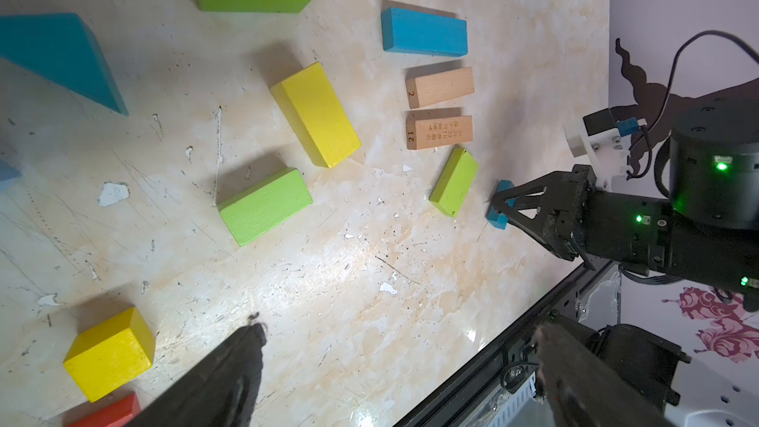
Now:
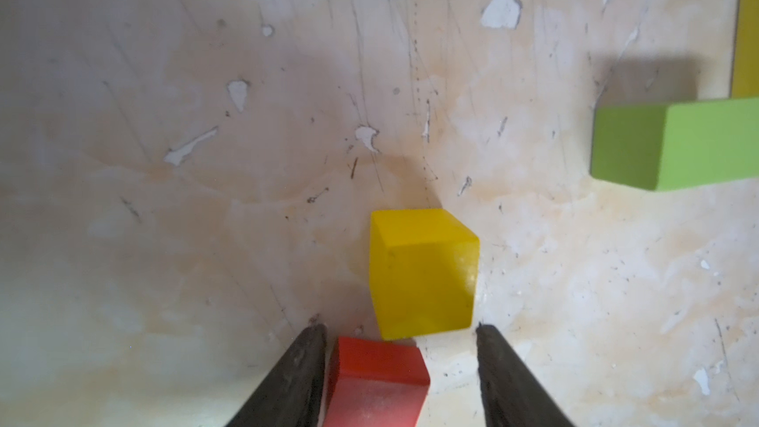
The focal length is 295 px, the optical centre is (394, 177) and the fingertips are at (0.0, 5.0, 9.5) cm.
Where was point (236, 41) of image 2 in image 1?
out of view
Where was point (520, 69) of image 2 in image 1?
[146, 213]
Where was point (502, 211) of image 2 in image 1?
[182, 284]
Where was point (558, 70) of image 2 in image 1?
[175, 200]
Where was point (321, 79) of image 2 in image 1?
out of view
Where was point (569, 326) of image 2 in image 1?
[273, 312]
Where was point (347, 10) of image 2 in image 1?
out of view
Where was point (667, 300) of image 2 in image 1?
[335, 265]
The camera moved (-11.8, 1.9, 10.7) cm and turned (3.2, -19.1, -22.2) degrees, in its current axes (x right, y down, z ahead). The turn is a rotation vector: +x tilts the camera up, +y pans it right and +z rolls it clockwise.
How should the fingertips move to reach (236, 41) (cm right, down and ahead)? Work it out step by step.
In image 1: out of view, so can't triangulate
Depth by eye ≈ 7.5 cm
Right of the camera ≈ -4.0 cm
Down from the camera ≈ -3.2 cm
From the fingertips = (right, down, depth) - fingertips = (-4.0, -3.2, 7.5) - (0.0, 5.0, 9.5) = (-4.0, -8.2, -2.0) cm
If I closed now, would that point be between the fingertips? no
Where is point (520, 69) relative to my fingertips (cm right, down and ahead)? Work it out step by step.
In image 1: (146, 213)
Lens distortion: small
Without the rotation = (146, 213) rotated by (-3.2, 19.1, 22.2) degrees = (280, 159)
Parallax in x = 280 - 520 = -240 px
Pixels from centre = 280 - 394 = -114 px
Depth = (focal length · move right - pixels from centre · move ahead) / parallax = (295 · (-11.8) - (-114) · 10.7) / (-240) = (-3481 - (-1219.8)) / (-240) = -2261.2 / (-240) = 9.4 cm
Right of the camera ≈ 4.0 cm
Down from the camera ≈ -3.2 cm
From the fingertips = (right, down, depth) - fingertips = (4.0, -3.2, 9.4) - (0.0, 5.0, 9.5) = (4.0, -8.2, -0.1) cm
If I closed now, would that point be between the fingertips? no
